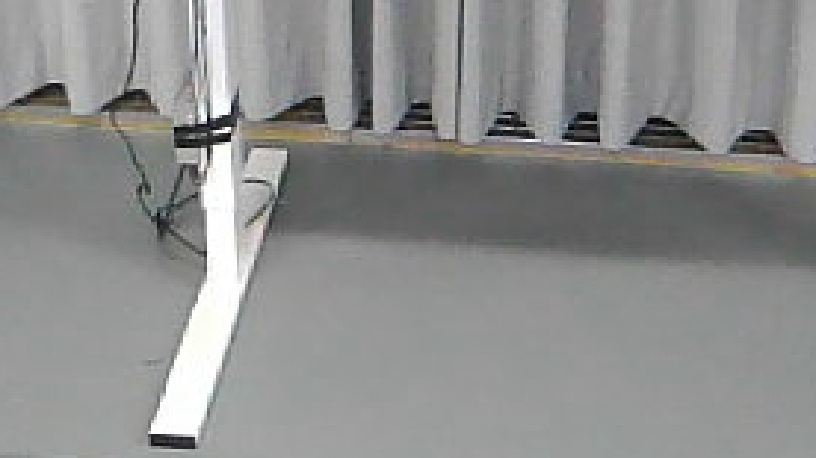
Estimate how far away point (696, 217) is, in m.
2.316
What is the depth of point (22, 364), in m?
2.006
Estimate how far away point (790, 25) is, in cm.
230.0
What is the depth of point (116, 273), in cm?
219.7
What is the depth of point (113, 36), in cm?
246.3
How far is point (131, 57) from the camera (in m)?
2.447
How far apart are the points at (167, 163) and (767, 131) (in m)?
1.009
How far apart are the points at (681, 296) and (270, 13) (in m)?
0.805
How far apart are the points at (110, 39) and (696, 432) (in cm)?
116.9
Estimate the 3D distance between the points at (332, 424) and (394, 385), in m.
0.111
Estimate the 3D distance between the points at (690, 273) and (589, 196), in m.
0.276
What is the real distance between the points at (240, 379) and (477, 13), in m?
0.695
